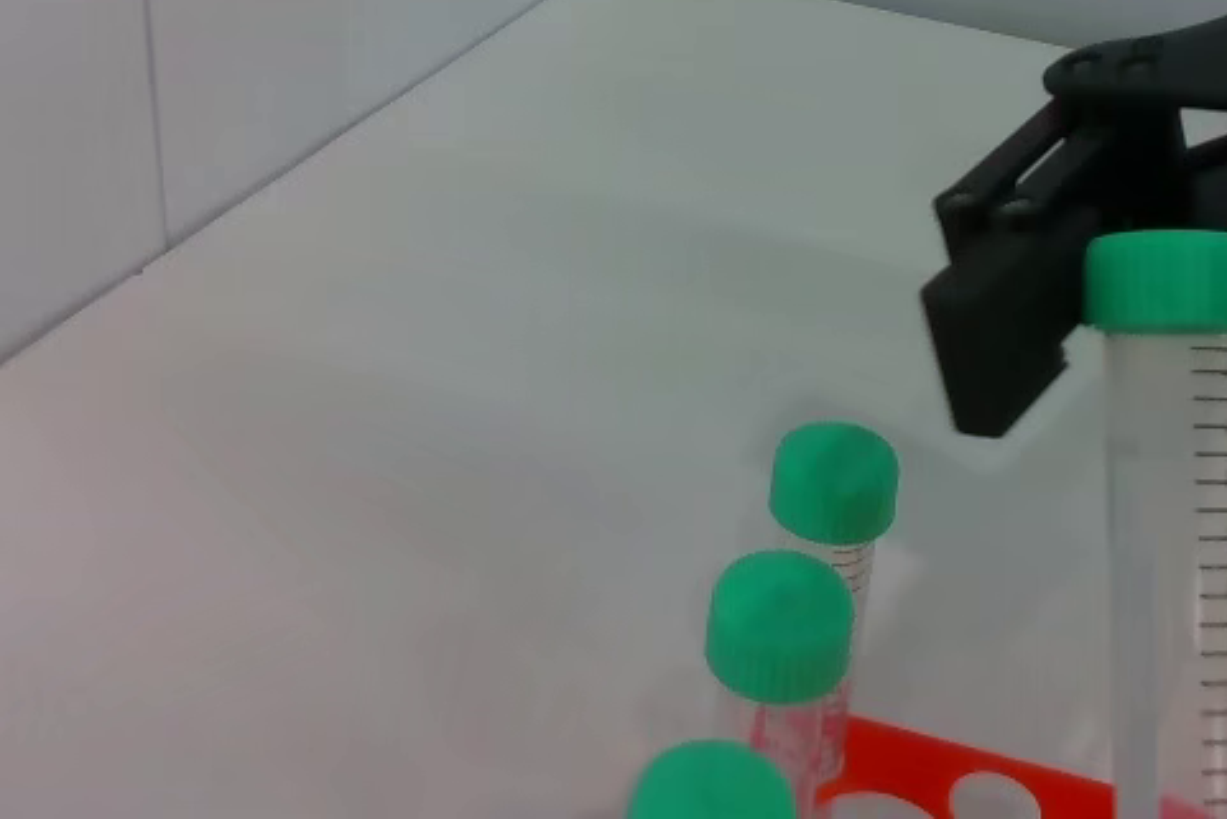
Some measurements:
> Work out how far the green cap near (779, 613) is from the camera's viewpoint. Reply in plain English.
The estimated depth of the green cap near (779, 613) from the camera is 21.9 cm.
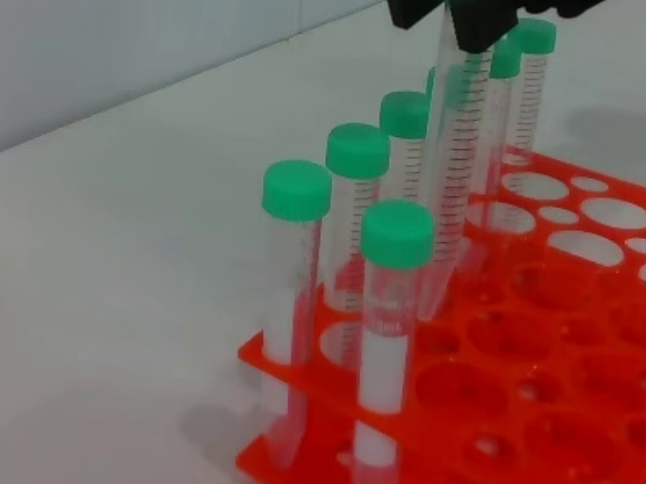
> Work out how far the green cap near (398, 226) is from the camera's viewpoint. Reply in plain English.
The estimated depth of the green cap near (398, 226) from the camera is 27.9 cm.
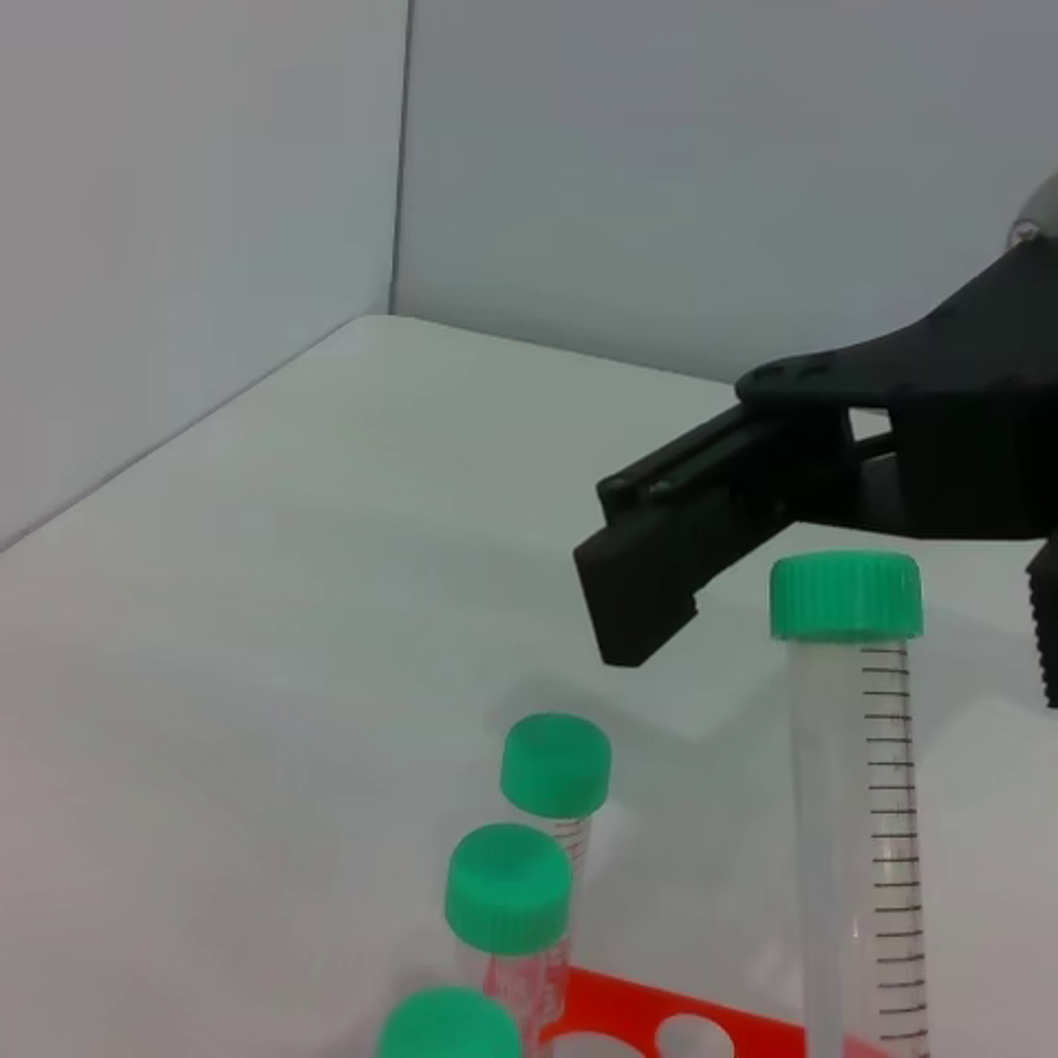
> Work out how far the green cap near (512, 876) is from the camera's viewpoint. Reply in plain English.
The estimated depth of the green cap near (512, 876) from the camera is 21.9 cm.
